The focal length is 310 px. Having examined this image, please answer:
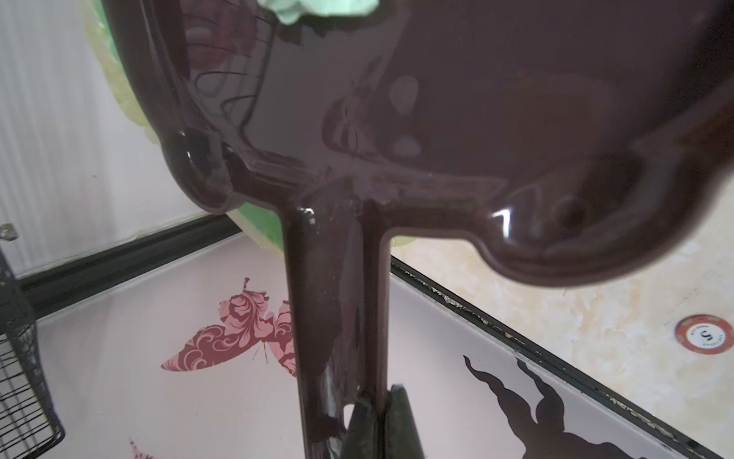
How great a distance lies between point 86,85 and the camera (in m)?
0.30

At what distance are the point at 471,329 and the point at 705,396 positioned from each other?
0.24 meters

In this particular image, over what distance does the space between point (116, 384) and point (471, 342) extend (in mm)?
411

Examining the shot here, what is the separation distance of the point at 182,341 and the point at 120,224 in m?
0.16

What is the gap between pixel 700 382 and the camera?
0.29m

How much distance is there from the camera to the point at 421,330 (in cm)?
43.0

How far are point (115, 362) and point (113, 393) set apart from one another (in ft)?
0.11

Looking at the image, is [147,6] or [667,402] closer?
[147,6]

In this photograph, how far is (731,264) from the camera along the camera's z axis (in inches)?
10.15

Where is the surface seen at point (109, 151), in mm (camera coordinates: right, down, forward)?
(-276, -78, 338)

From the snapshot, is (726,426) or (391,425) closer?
(391,425)

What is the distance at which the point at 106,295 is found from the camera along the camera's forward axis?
35.2 centimetres

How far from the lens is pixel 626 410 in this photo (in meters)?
0.38

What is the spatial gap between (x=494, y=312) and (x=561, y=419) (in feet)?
0.51

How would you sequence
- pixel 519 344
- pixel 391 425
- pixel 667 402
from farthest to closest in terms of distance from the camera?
pixel 519 344 → pixel 667 402 → pixel 391 425

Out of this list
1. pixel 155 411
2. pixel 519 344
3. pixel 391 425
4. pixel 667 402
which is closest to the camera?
pixel 391 425

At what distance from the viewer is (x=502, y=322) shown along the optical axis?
382mm

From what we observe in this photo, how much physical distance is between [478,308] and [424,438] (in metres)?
0.16

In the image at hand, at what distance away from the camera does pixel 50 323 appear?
0.31 m

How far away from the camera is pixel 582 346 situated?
34.2 cm

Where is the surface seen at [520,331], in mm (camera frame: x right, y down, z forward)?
(193, 120, 374)

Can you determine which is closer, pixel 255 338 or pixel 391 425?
pixel 391 425

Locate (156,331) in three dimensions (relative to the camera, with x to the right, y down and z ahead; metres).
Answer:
(-0.228, 0.104, 0.336)
